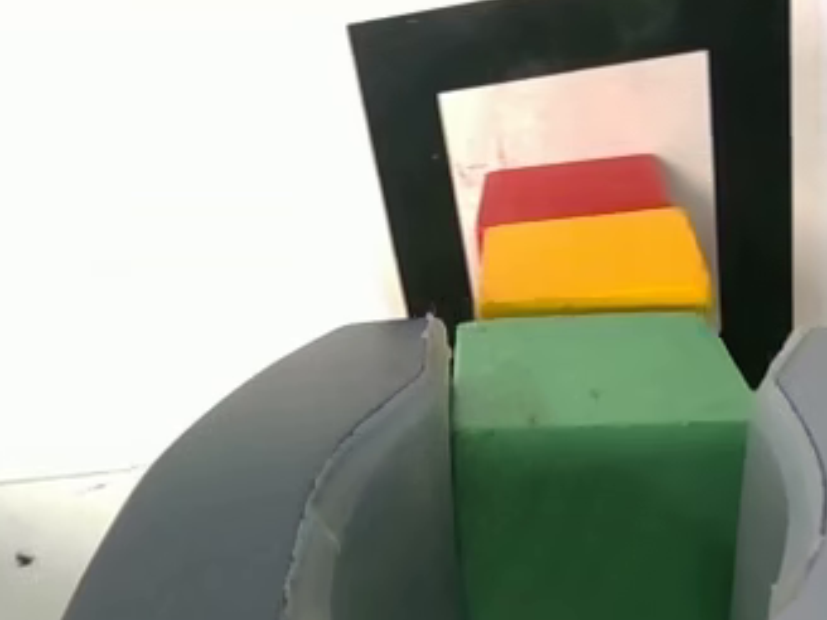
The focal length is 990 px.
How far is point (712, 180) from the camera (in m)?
0.23
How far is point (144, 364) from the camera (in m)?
0.27
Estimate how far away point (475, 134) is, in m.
0.23
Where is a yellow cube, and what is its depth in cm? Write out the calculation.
Position in the image: (618, 260)
Edge pixels: (481, 265), (703, 260)
Apparent size = sqrt((703 - 481)^2 + (265 - 260)^2) = 222 px
True size ≈ 4.0 cm
Distance = focal length * true size / apparent size = 990 * 4.0 / 222 = 17.8 cm
